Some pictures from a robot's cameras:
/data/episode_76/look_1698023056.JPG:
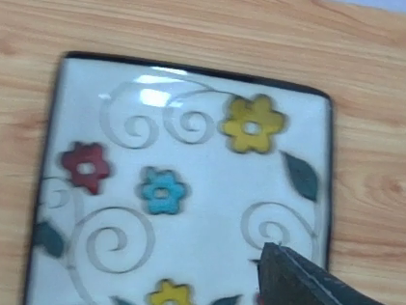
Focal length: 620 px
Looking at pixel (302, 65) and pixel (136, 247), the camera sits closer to pixel (136, 247).
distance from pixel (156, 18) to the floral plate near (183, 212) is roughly 15.9 centimetres
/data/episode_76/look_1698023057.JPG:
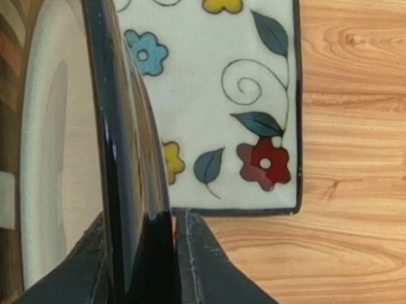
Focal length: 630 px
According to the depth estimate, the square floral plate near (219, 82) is 47.9 centimetres from the camera.
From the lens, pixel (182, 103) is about 46.6 centimetres away.
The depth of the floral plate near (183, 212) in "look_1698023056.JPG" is 44.9 centimetres.
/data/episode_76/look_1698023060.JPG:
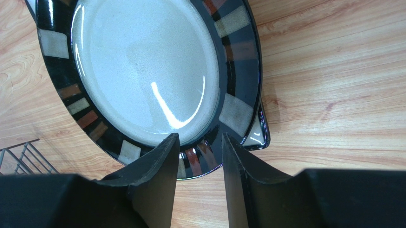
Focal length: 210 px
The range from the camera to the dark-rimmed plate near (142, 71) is 19.5 centimetres.
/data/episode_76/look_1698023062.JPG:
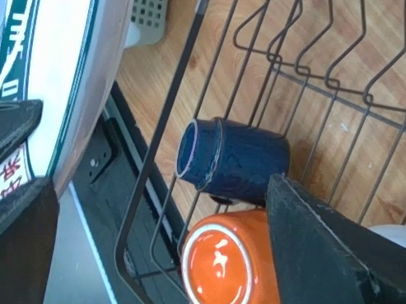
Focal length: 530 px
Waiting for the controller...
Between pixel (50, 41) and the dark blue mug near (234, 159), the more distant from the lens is the dark blue mug near (234, 159).
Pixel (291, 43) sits 48.7 centimetres from the camera.
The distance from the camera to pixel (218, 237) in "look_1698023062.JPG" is 39.9 centimetres.
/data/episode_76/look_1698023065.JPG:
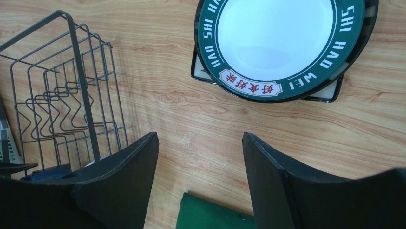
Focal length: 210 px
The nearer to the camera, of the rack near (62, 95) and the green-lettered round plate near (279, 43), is the green-lettered round plate.
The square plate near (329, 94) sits 26.1 centimetres from the camera.
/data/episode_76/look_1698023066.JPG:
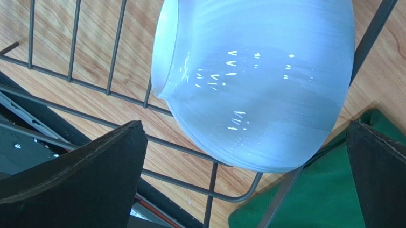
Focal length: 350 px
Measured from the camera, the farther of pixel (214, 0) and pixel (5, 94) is pixel (5, 94).
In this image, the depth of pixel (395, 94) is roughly 25.3 centimetres.
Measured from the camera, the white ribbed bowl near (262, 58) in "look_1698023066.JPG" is 13.2 centimetres away.
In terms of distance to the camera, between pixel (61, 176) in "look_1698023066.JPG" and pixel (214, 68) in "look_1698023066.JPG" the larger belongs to pixel (214, 68) in "look_1698023066.JPG".
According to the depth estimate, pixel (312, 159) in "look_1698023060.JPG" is 18.2 centimetres from the camera.
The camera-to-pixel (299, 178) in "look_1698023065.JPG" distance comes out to 6.6 centimetres.
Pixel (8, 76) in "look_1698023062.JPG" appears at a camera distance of 29.5 centimetres.
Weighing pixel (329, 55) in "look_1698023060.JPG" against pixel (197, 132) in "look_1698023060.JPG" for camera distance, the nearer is pixel (329, 55) in "look_1698023060.JPG".
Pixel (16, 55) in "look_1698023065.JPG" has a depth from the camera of 55.2 centimetres.
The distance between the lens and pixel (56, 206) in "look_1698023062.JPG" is 14.4 centimetres.
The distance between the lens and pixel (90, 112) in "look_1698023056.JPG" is 45.0 centimetres.
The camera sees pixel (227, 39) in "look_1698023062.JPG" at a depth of 54.4 centimetres.
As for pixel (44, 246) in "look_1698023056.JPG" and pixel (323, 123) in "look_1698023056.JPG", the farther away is pixel (323, 123) in "look_1698023056.JPG".
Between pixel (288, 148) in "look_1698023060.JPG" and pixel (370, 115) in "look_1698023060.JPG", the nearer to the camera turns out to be pixel (370, 115) in "look_1698023060.JPG".
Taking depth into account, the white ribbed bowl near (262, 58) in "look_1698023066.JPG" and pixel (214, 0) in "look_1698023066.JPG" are 3.2 centimetres apart.
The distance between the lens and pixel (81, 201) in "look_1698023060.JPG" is 3.6 centimetres.
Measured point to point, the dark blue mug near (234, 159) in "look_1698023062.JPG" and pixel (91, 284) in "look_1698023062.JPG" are 36.2 centimetres apart.
